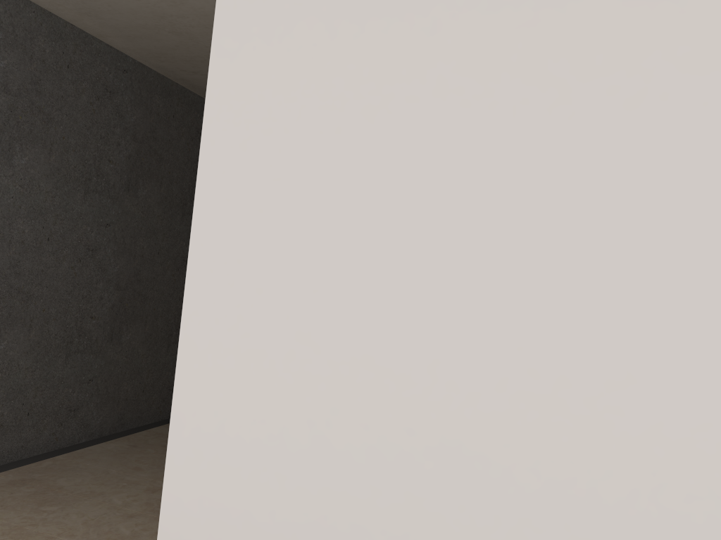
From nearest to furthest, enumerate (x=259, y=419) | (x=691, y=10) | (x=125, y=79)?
(x=691, y=10) < (x=259, y=419) < (x=125, y=79)

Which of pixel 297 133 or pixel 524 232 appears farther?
pixel 297 133

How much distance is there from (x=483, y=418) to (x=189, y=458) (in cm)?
83

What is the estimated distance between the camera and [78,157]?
372 cm

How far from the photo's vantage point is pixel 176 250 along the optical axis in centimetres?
471

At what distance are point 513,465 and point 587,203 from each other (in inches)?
25.2

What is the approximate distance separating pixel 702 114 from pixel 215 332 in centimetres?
132

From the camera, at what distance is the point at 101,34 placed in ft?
12.2

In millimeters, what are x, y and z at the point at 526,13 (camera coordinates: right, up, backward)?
(403, 626, -1518)

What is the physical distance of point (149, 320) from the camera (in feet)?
14.7

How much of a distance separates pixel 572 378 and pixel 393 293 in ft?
1.55

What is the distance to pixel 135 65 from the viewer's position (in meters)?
4.11

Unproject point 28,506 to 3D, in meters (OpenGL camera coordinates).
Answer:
(-1.53, -1.10, -2.89)

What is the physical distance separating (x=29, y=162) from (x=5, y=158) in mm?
156

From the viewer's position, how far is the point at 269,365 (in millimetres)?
1691

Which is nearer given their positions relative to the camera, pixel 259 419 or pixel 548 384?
pixel 548 384

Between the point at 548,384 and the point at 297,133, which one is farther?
the point at 297,133

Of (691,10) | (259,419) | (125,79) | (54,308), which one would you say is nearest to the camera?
(691,10)

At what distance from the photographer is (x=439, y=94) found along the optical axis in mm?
1578

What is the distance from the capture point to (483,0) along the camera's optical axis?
5.10ft

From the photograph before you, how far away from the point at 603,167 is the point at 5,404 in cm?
331

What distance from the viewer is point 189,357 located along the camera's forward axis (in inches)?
69.8

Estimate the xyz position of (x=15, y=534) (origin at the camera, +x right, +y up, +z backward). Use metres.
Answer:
(-1.43, -1.10, -2.59)
